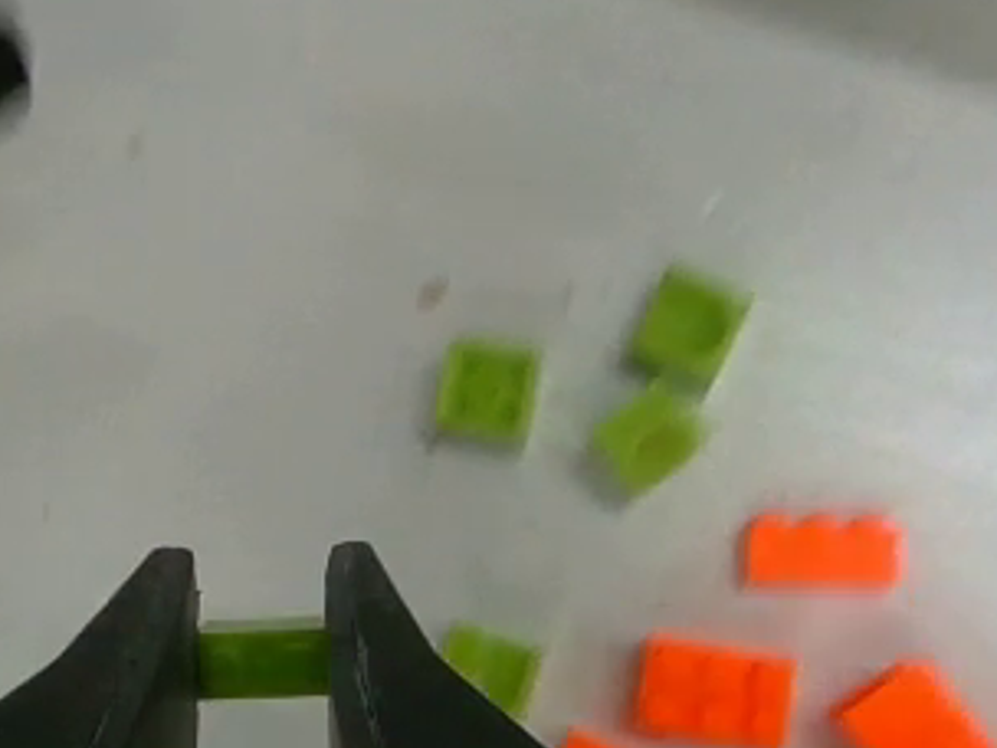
To find the tiny green brick seen at (490, 378) in the image after spotting the lime-green brick seen at (693, 316), should I look right or left?

left

In a mirrored copy of this image, which would be further left, the lime-green brick seen at (693, 316) or the tiny green brick seen at (490, 378)?

the lime-green brick

